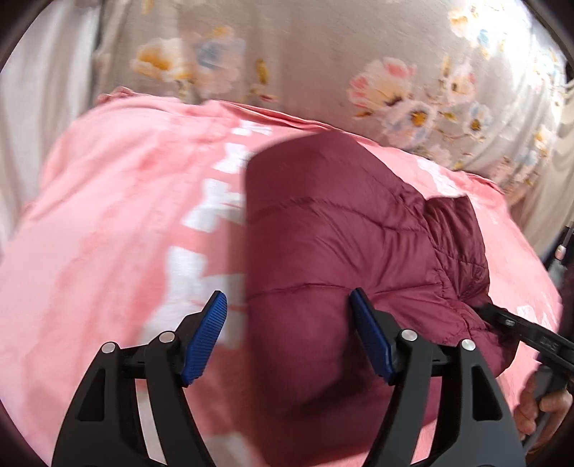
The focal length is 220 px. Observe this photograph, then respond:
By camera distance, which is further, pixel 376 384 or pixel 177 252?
pixel 177 252

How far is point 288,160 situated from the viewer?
0.198m

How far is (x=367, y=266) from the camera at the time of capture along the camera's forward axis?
5.79 inches

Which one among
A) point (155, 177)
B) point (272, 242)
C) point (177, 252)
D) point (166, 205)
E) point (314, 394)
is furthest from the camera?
point (155, 177)

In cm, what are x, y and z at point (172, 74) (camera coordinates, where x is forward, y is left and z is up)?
(39.0, 28.4, 39.1)

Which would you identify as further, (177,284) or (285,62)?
(285,62)

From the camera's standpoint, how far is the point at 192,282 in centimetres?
19.3

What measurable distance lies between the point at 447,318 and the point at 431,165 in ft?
2.264

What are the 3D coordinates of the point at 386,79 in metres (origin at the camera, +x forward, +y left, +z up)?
(0.420, -0.255, 0.389)

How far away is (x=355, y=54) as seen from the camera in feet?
1.228

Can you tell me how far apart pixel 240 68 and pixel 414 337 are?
580mm

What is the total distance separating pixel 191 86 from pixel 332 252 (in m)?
0.561

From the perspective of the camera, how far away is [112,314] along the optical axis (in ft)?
0.466

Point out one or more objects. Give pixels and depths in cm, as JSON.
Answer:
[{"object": "maroon quilted puffer jacket", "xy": [341, 244], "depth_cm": 14.4}, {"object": "pink blanket", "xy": [107, 234], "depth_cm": 20.9}, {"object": "grey floral sheet", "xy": [323, 64], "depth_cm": 40.6}]

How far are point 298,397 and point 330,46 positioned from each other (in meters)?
0.588

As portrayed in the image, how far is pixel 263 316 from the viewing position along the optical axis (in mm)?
116

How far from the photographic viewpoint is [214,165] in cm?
36.6

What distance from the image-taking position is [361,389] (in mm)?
87
